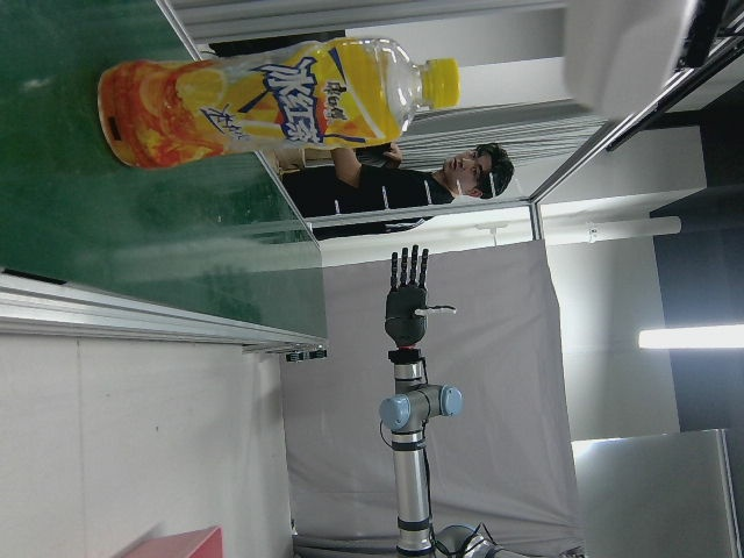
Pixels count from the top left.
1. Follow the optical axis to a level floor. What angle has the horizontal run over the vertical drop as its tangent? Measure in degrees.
90
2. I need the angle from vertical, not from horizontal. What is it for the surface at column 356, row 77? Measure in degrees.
2
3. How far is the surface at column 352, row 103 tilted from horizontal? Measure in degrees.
88
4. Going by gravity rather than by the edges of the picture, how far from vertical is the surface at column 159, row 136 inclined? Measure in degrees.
16
